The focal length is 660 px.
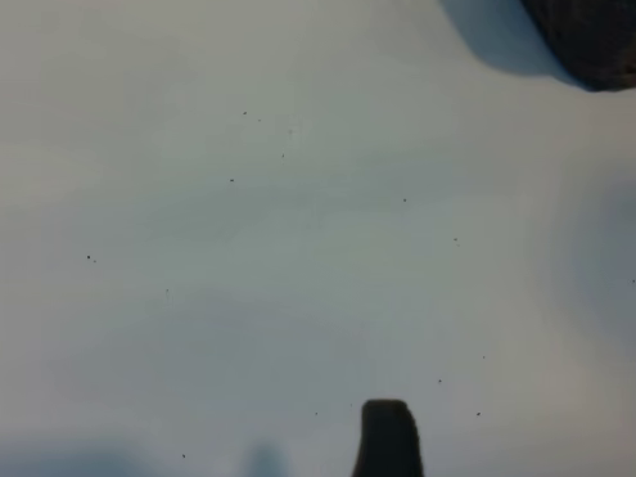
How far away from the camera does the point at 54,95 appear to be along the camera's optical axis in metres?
0.456

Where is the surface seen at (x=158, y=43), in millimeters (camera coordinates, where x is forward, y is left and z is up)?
(487, 118, 145)

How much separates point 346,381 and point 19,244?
209 millimetres

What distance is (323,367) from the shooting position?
364 mm

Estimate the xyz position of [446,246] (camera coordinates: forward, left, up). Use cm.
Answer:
(40.8, -7.8, -0.5)

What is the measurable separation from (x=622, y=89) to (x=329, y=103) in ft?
0.668

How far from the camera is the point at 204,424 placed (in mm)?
342

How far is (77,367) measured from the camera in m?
0.354

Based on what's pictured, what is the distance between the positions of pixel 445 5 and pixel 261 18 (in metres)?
0.144

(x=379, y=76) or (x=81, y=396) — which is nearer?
(x=81, y=396)

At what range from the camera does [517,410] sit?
0.357 m

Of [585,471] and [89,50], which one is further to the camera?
[89,50]

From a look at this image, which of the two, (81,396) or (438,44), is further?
(438,44)

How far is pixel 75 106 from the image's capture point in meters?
0.453

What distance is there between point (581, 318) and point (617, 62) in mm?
171

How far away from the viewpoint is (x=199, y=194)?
0.419 meters

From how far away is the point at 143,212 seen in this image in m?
0.411

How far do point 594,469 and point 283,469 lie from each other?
0.511 ft

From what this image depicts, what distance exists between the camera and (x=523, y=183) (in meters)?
0.436

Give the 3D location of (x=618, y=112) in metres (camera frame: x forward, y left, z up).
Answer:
(0.468, -0.208, 0.088)

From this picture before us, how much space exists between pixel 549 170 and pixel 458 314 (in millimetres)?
127
